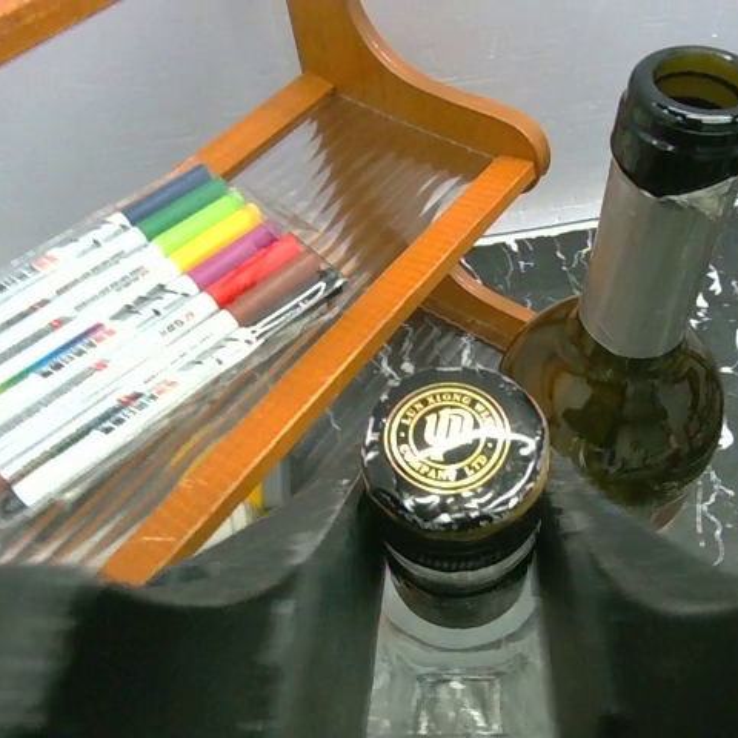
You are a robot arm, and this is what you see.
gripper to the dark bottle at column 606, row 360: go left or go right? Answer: right
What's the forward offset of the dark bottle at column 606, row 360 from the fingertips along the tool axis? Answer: 36mm
